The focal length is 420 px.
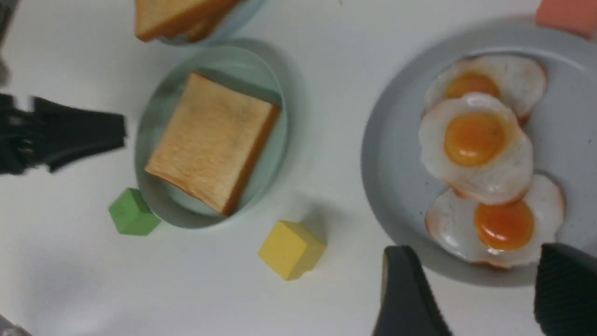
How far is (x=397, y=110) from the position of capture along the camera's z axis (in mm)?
339

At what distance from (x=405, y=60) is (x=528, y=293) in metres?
0.199

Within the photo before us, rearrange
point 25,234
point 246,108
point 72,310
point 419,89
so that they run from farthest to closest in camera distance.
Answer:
point 25,234 → point 72,310 → point 246,108 → point 419,89

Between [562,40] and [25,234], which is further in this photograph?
[25,234]

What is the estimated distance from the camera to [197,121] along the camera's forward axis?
1.388 ft

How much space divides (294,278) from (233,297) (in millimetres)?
80

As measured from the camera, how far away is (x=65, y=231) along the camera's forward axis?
52.1 centimetres

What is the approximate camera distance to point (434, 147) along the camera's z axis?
0.305m

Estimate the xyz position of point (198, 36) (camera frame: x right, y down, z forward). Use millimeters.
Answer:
(-117, -150, 458)

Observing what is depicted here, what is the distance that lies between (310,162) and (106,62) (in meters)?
0.343

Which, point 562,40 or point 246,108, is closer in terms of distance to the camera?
point 562,40

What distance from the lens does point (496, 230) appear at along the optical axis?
0.282m

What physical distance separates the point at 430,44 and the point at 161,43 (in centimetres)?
32.1

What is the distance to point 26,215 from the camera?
56.5 cm

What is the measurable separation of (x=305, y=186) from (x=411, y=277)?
0.919 feet

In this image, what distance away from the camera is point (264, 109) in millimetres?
387

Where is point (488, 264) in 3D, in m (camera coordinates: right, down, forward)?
(0.121, 0.060, 0.286)

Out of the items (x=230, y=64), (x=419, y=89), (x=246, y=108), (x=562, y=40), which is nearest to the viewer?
(x=562, y=40)

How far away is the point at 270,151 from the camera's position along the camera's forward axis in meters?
0.395

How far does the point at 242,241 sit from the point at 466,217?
0.200m

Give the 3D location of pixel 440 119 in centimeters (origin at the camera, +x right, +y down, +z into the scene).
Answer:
(9.6, -4.1, 30.7)

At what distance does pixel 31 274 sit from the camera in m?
0.535

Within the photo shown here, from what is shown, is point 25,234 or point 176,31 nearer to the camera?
point 176,31
